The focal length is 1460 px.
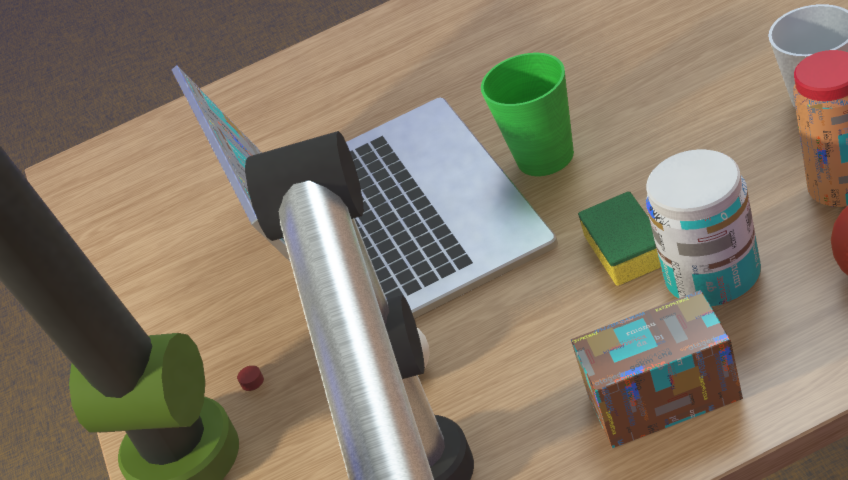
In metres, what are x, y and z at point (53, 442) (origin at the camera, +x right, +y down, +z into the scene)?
(-0.619, 0.338, 2.432)

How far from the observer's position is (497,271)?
4.688 ft

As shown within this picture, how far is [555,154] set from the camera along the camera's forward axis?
1.51 m

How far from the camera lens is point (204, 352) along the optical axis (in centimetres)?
147.5

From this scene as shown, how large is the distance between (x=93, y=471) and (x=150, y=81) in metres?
1.12

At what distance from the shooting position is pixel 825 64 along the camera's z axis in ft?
4.28

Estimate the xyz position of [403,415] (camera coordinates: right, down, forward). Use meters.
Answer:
(-0.013, 0.109, 0.902)

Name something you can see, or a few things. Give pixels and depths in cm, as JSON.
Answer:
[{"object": "jar", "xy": [703, 226], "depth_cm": 125.5}, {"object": "laptop", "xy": [413, 201], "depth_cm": 154.0}]

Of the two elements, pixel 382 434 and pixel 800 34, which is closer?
pixel 382 434

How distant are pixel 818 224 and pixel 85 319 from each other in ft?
2.21

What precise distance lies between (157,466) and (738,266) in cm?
55.4

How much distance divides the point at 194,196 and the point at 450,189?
32.6 cm

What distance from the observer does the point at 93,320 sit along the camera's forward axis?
118.8 cm

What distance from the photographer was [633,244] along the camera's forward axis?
1368 millimetres

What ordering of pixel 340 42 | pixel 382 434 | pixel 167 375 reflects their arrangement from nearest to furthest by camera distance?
pixel 382 434
pixel 167 375
pixel 340 42

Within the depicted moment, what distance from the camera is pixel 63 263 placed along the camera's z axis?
1.14 meters

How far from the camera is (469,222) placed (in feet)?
4.89

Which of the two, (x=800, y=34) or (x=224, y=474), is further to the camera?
(x=800, y=34)
